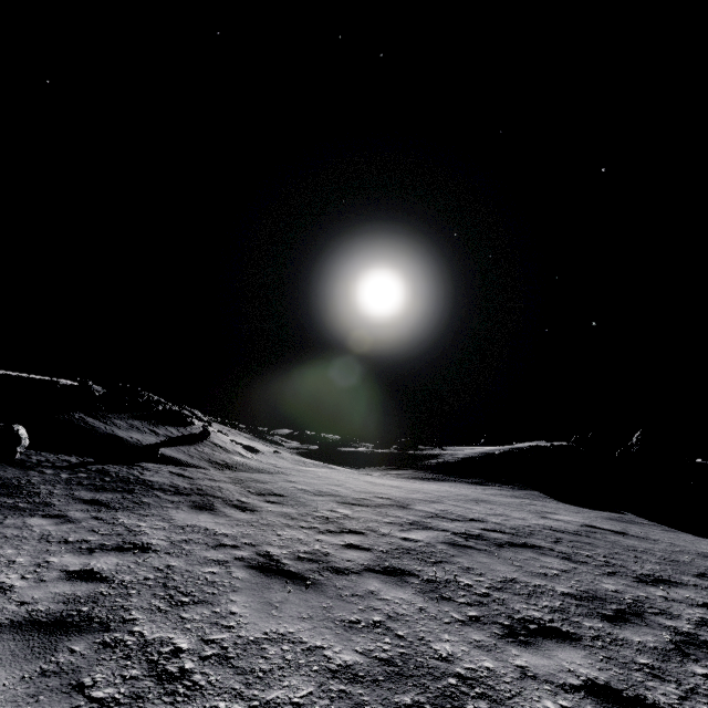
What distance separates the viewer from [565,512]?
12484mm

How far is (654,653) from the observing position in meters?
4.07

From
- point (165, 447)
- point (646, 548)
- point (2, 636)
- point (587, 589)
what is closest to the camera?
point (2, 636)

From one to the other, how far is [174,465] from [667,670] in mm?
14459

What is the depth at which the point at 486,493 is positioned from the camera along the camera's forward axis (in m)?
15.5

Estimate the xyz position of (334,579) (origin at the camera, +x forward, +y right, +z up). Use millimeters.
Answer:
(5113, -280, -3252)

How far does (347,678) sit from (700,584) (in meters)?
7.50

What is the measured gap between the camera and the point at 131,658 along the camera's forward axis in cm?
304

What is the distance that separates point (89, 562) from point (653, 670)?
6.83m

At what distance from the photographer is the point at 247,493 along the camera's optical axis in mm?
10641

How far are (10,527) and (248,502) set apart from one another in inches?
188

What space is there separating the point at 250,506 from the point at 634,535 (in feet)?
35.1

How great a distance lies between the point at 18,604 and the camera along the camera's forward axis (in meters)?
3.64

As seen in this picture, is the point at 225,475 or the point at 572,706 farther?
the point at 225,475

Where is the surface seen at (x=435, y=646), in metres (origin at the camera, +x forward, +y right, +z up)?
(3.73, 0.86, -3.08)

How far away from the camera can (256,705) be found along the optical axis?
270cm

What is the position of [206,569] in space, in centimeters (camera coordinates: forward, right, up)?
(496, -207, -302)

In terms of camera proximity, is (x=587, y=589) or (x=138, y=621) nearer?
(x=138, y=621)

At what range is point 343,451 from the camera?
2991cm

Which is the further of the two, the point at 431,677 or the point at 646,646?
the point at 646,646

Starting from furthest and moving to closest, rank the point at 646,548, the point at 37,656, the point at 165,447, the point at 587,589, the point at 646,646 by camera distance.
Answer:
the point at 165,447 > the point at 646,548 > the point at 587,589 > the point at 646,646 > the point at 37,656

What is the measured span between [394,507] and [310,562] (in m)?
5.66

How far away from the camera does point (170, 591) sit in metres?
4.25
